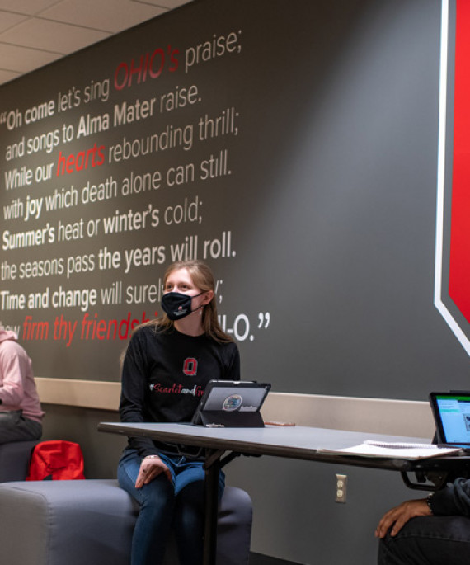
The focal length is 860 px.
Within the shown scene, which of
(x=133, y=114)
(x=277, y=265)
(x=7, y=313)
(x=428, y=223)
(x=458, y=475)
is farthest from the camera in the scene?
(x=7, y=313)

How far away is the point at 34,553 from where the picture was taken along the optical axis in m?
2.93

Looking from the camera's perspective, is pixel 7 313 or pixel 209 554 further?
pixel 7 313

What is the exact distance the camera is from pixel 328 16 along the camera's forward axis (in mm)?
4145

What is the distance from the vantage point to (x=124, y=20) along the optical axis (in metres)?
5.30

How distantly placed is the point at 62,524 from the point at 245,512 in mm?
715

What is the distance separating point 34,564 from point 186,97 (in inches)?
115

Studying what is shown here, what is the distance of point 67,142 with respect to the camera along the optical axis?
19.7ft

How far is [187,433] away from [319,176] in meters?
1.86

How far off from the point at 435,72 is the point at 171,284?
1.44 m

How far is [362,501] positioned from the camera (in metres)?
3.79

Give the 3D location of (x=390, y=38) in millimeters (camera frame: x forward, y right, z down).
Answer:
(3838, 698, -1095)

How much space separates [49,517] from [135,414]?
48 cm

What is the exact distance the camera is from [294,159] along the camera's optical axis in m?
4.26

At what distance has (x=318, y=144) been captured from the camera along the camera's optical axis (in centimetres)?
414

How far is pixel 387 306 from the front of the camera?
3.74m

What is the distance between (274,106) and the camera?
14.4 ft

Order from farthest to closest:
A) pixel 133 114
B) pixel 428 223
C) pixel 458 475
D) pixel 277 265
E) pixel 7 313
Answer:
pixel 7 313, pixel 133 114, pixel 277 265, pixel 428 223, pixel 458 475

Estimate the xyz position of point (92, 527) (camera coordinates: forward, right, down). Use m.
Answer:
(3.01, -0.50, 0.86)

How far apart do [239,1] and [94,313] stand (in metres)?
2.16

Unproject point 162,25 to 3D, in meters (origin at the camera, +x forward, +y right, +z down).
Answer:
(5.21, -0.45, -1.57)

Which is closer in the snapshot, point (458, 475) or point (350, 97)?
point (458, 475)
